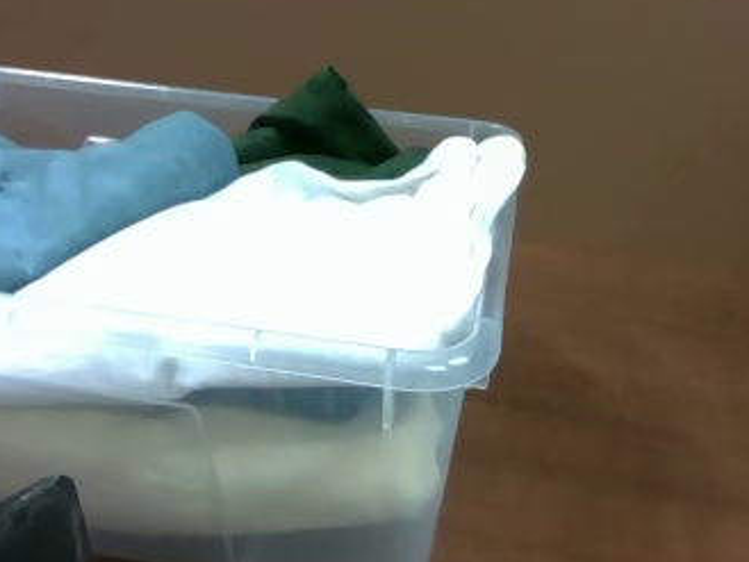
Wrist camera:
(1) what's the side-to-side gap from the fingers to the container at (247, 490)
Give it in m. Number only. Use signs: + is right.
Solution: -0.078
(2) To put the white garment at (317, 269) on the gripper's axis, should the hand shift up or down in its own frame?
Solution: down
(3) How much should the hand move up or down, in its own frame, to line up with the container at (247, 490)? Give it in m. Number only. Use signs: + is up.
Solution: -0.121
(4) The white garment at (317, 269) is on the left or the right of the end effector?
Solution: left
